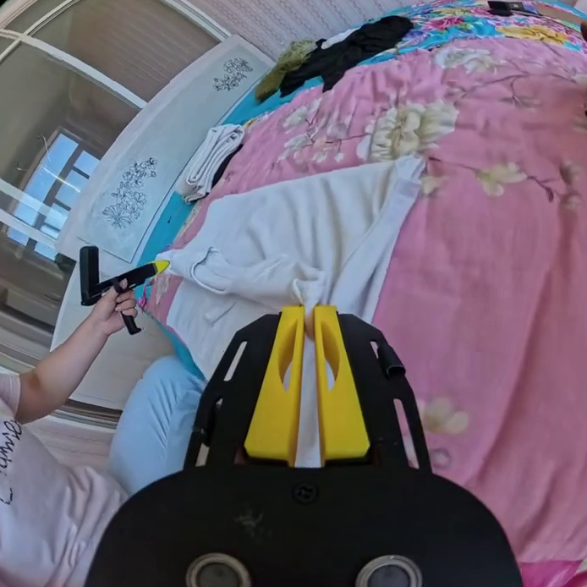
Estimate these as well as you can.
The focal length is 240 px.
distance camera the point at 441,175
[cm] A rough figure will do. around 20 cm
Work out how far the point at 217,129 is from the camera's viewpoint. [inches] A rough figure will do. around 27 in
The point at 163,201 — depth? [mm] around 1118 mm
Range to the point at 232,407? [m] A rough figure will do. around 0.07 m
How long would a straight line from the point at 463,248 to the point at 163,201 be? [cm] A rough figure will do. around 134 cm
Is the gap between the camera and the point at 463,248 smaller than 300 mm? yes
